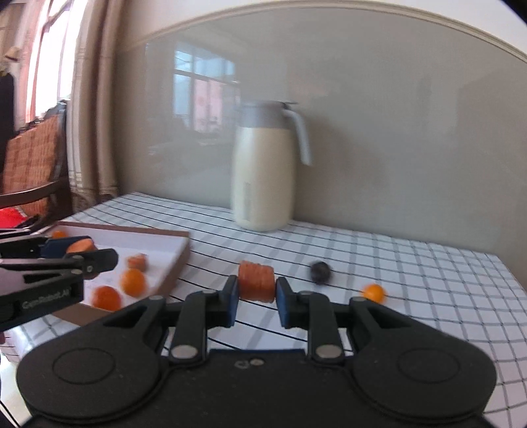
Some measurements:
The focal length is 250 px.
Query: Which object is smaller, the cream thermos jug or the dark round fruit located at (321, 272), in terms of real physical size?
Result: The dark round fruit
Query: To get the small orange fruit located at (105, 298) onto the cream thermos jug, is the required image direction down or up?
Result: Up
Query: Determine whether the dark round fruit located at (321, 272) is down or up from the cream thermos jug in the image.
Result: Down
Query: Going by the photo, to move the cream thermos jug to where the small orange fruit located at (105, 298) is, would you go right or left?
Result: Left
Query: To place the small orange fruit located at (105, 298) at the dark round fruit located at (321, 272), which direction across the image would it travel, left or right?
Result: Right
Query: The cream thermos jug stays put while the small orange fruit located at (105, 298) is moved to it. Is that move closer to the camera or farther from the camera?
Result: Farther
